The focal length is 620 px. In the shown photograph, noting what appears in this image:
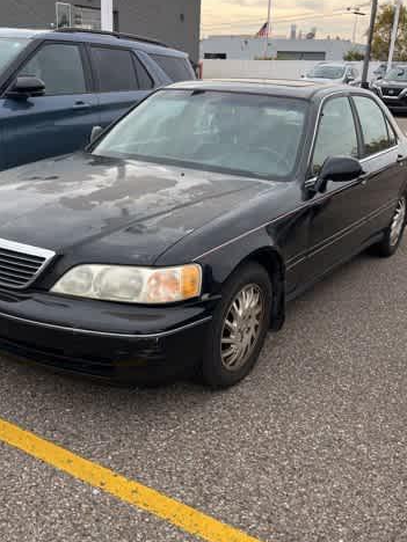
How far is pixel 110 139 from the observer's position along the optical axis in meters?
4.43

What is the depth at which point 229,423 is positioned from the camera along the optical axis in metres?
3.06

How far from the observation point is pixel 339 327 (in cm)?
435

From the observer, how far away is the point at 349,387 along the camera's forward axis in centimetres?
351

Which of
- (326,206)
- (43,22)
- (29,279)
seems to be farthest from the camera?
(43,22)

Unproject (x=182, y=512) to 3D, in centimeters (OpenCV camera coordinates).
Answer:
(-8, 95, 241)

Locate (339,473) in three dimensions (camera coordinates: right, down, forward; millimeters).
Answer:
(600, 895, 2729)

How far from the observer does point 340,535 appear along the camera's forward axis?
234 cm

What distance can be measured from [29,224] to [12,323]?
1.67 feet

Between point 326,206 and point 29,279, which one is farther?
point 326,206

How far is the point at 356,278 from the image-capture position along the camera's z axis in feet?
17.9

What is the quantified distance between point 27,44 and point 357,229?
332cm

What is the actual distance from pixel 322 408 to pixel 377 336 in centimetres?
115

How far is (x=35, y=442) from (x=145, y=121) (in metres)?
2.52

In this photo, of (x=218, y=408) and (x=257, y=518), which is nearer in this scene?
(x=257, y=518)

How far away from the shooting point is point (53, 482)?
2521 mm

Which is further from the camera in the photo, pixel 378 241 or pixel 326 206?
pixel 378 241

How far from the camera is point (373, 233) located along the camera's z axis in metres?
5.36

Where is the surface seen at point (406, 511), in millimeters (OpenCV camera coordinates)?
(824, 977, 2507)

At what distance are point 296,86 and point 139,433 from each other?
9.05ft

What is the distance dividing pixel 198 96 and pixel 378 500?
295 cm

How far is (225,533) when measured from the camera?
2.31m

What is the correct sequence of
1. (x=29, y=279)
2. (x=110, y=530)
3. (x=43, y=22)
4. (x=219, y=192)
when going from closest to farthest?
(x=110, y=530) < (x=29, y=279) < (x=219, y=192) < (x=43, y=22)
